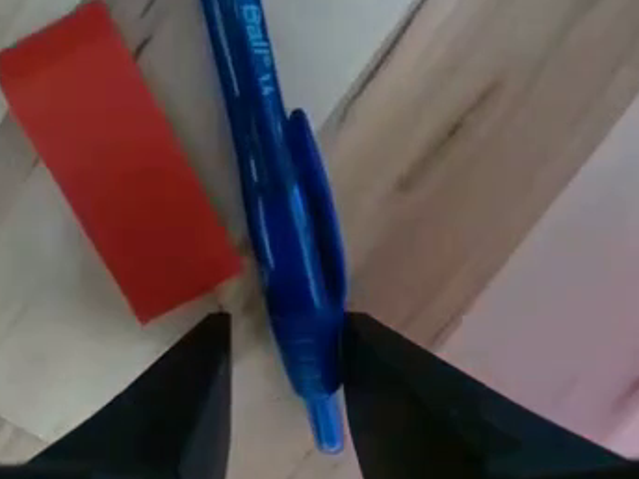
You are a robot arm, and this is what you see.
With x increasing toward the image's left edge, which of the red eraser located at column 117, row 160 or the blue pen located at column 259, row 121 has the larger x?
the red eraser
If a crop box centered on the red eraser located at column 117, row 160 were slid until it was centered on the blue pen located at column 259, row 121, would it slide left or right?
right
